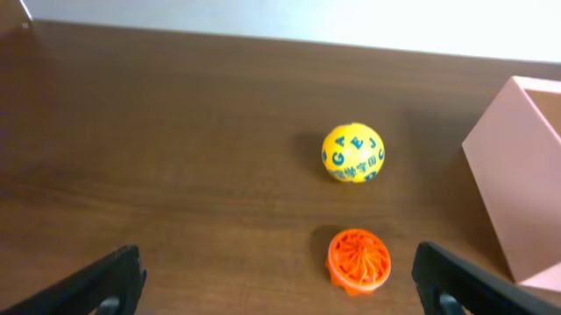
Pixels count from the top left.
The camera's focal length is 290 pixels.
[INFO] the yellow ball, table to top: 0.07 metres
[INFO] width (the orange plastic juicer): 0.05 metres
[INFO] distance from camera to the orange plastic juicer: 0.24 metres
